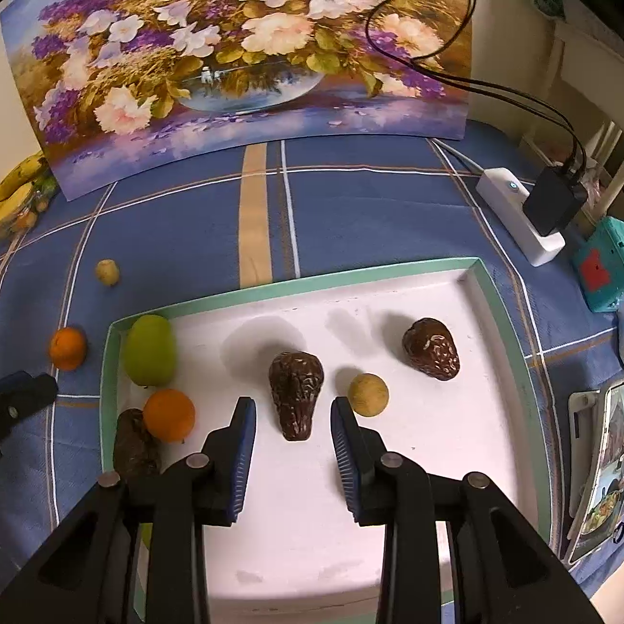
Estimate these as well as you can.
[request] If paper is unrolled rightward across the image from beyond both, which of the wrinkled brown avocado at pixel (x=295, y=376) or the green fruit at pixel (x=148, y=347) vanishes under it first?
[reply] the green fruit
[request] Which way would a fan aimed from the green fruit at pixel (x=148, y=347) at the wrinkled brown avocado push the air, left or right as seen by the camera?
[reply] right
